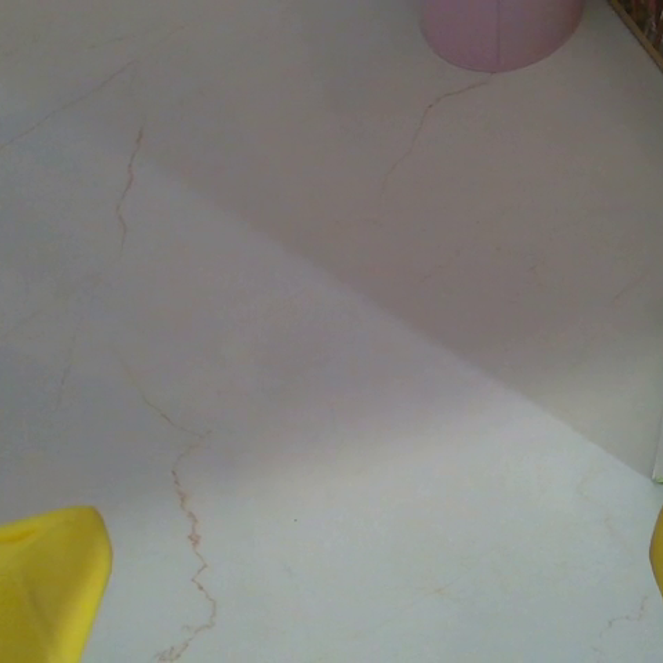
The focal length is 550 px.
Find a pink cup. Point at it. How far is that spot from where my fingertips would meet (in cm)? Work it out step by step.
Where the fingertips would meet: pixel (378, 533), depth ≈ 9.4 cm
Pink cup: pixel (484, 35), depth ≈ 32.0 cm
Forward = object depth - fingertip depth = 32.0 - 9.4 = 22.6 cm
Right of the fingertips ≈ 6.6 cm
Down from the fingertips ≈ -21.0 cm
Straight-line distance = sqrt(forward^2 + right^2 + down^2) = sqrt(22.6^2 + 6.6^2 + (-21.0)^2) = 31.5 cm
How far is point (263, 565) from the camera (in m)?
0.282
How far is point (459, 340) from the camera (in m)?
0.296
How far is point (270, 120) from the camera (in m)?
0.369
